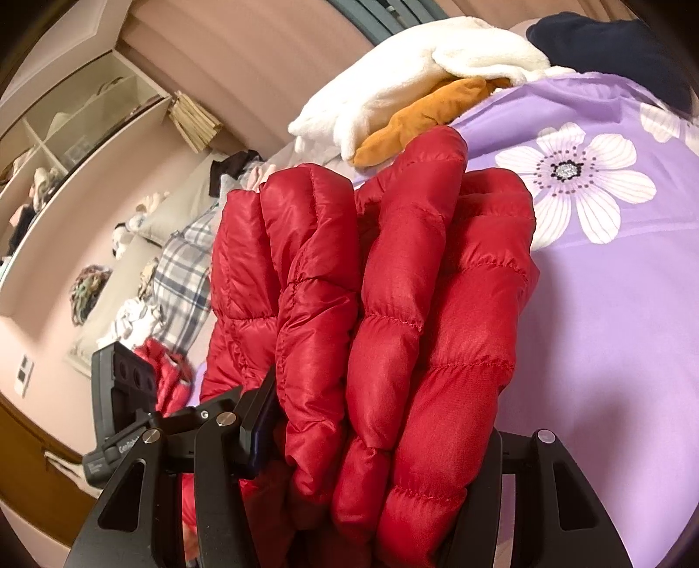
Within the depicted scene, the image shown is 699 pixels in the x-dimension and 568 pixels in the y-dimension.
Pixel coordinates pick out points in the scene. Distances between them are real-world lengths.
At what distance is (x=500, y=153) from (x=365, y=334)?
0.304 m

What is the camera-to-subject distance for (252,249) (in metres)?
0.113

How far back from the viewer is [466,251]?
0.308ft

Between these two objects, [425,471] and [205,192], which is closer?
[425,471]

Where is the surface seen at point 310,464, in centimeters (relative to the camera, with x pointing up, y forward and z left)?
(-5.6, 7.9, 1.4)

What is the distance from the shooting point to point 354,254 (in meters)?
0.103

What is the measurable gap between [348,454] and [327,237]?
0.260 ft

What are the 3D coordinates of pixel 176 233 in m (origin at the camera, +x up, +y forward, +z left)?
(0.317, 1.045, 0.819)

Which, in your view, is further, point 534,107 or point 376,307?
point 534,107

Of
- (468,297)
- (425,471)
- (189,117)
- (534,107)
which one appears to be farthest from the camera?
(189,117)

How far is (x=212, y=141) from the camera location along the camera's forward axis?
132.1 cm

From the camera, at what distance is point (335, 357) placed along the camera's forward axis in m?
0.092

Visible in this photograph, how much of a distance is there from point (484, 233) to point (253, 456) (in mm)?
116

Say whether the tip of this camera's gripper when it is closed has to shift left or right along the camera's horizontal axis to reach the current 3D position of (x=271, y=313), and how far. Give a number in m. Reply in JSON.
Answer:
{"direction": "left", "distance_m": 0.037}

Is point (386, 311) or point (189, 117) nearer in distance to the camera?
point (386, 311)

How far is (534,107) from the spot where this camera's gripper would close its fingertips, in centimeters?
37.4

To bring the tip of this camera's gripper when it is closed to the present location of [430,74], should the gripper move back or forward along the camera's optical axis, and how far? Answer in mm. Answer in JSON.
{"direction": "forward", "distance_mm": 183}

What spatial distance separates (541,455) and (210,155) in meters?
1.845

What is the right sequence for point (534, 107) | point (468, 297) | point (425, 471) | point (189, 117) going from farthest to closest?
point (189, 117), point (534, 107), point (468, 297), point (425, 471)

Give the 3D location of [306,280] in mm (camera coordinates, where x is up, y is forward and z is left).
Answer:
(7, 96, 16)

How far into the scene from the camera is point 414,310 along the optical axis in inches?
3.19

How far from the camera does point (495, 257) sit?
3.45 inches

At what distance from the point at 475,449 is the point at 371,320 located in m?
0.054

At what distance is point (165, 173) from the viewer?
1.234 m

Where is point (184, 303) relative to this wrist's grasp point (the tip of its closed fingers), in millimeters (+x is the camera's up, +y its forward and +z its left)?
(25, 725, 615)

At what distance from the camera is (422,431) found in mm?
73

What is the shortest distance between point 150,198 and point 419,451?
1.706 m
